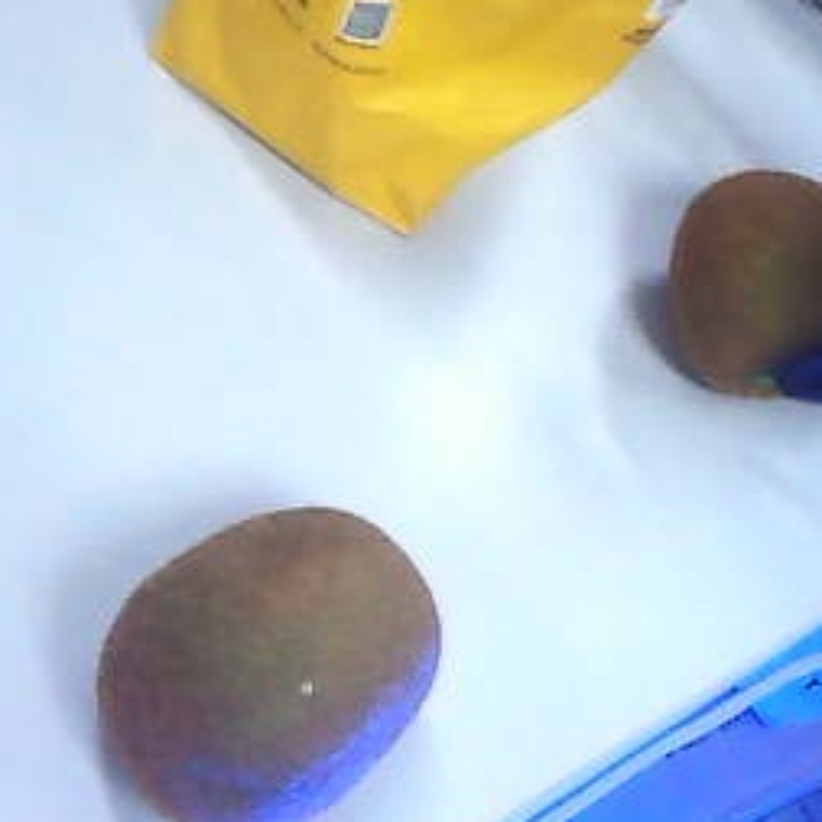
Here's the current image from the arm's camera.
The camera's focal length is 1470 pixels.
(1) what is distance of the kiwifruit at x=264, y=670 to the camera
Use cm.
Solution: 28.1 cm
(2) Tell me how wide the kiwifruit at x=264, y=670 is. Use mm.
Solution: 67 mm
